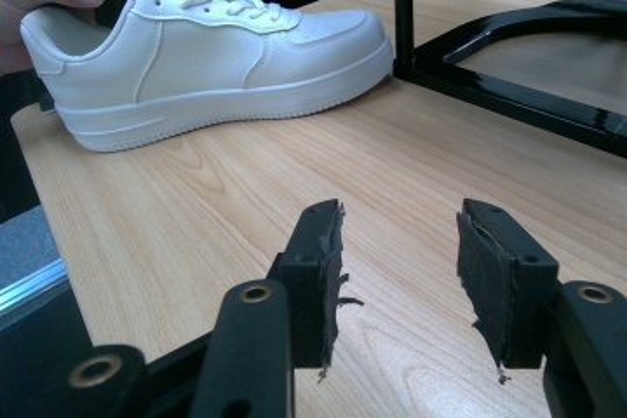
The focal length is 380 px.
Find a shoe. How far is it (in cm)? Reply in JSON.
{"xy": [201, 63], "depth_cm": 28.3}
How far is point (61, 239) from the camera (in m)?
0.241
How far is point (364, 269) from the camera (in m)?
0.200
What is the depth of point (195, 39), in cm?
27.1
